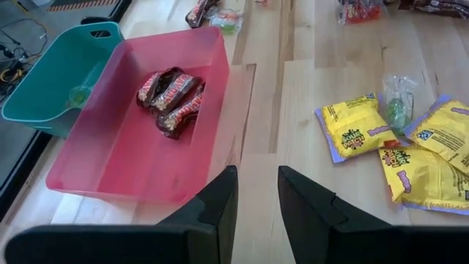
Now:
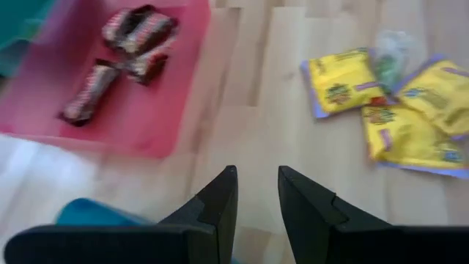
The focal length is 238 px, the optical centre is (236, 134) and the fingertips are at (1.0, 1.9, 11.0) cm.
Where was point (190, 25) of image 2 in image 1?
[213, 82]
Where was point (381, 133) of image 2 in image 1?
[399, 175]
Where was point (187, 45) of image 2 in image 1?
[211, 101]
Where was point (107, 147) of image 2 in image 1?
[142, 200]
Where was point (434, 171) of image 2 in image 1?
[460, 212]
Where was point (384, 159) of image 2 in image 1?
[405, 201]
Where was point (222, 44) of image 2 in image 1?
[241, 97]
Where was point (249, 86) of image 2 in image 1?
[268, 134]
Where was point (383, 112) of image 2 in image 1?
[398, 154]
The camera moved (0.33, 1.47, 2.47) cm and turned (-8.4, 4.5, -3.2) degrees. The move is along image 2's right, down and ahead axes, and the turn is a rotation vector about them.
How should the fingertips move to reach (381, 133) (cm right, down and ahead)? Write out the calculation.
Match in image 1: (399, 175)
Lens distortion: small
With the camera's turn undone = (399, 175) rotated by (8.4, -4.5, 3.2) degrees = (369, 147)
Parallax in y = 147 − 133 = 14 px
Pixels from centre = 147 − 134 = 13 px
Depth = (focal length × move down − pixels from centre × move ahead) / parallax = (238 × 1.47 − 13 × 2.47) / 14 = (349.86 − 32.11) / 14 = 317.75 / 14 = 22.7 cm
Right of the camera ≈ 14.0 cm
Down from the camera ≈ -0.1 cm
Offset = (right, down, depth) − fingertips = (14.0, -0.1, 22.7) − (1.0, 1.9, 11.0) = (13.0, -2.0, 11.7) cm
If I closed now, would that point be between the fingertips? no
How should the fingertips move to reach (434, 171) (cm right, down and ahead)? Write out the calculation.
Match in image 1: (460, 212)
Lens distortion: small
With the camera's turn undone = (460, 212) rotated by (8.4, -4.5, 3.2) degrees = (417, 182)
Parallax in x = 417 − 434 = -17 px
Pixels from centre = 417 − 236 = 181 px
Depth = (focal length × move right − pixels from centre × move ahead) / parallax = (238 × 0.33 − 181 × 2.47) / (-17) = (78.54 − 447.07) / (-17) = -368.53 / (-17) = 21.7 cm
Right of the camera ≈ 18.4 cm
Down from the camera ≈ 3.5 cm
Offset = (right, down, depth) − fingertips = (18.4, 3.5, 21.7) − (1.0, 1.9, 11.0) = (17.4, 1.6, 10.7) cm
If I closed now, would that point be between the fingertips? no
